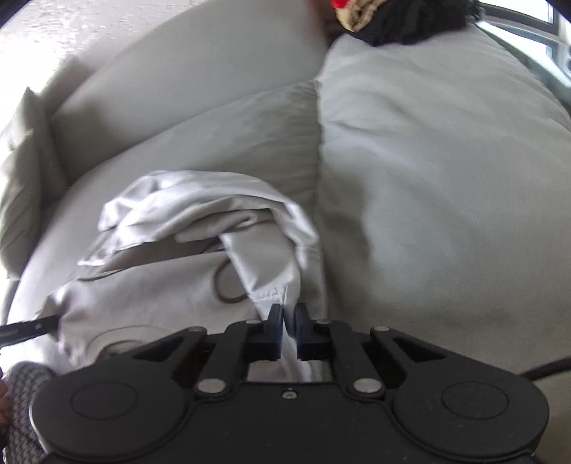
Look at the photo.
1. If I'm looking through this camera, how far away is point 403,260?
approx. 0.168 metres
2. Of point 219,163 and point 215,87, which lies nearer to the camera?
point 219,163
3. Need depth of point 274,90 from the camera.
approx. 0.433 metres
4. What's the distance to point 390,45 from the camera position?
approx. 0.284 metres
